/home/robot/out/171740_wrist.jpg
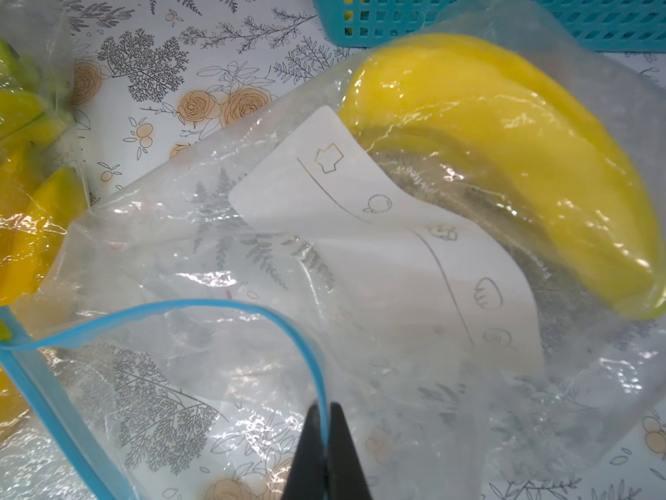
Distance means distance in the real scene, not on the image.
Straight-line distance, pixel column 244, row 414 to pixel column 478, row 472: 13.4 centimetres.
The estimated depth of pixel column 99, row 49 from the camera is 25.0 centimetres.
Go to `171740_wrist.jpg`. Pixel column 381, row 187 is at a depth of 14.1 centimetres.
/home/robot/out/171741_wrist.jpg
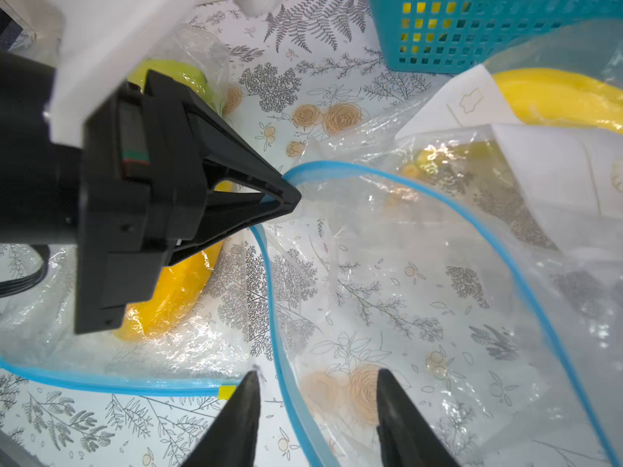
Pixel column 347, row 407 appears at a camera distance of 19.8 centimetres.
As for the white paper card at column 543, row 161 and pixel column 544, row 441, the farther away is pixel column 544, row 441.
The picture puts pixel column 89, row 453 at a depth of 22.7 centimetres.
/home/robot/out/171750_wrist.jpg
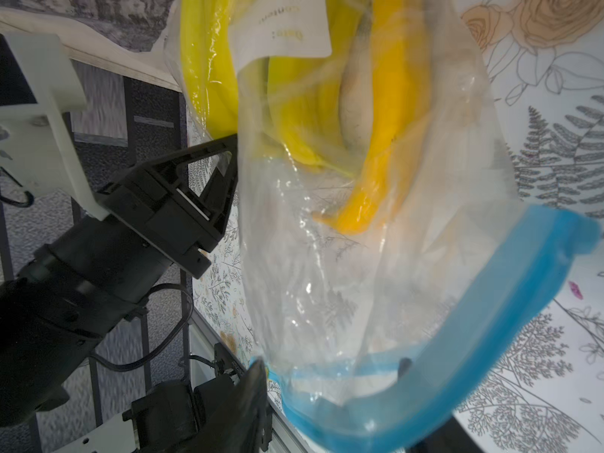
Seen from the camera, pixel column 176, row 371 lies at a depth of 69.7 centimetres.
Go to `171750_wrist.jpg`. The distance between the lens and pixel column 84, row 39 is 35.3 centimetres.
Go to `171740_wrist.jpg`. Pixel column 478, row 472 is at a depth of 16.6 centimetres.
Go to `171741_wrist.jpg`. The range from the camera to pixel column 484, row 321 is 19.7 centimetres.
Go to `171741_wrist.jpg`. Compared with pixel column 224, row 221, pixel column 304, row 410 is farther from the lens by 7.1 centimetres.
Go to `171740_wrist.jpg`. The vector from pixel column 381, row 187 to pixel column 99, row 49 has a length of 28.5 centimetres.
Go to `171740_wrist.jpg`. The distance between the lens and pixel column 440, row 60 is 14.3 centimetres.
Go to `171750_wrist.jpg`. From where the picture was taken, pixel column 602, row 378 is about 10.5 centimetres away.
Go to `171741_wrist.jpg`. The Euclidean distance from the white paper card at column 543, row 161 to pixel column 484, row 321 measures 13.1 centimetres.
